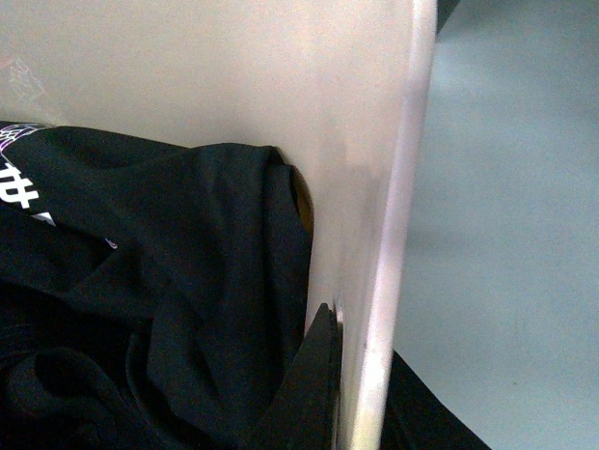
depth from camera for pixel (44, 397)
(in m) 0.184 m.
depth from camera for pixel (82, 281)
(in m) 0.219 m.
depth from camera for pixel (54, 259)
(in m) 0.234 m.
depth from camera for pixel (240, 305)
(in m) 0.175 m.
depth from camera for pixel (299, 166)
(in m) 0.196 m.
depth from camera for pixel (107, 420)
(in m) 0.195 m.
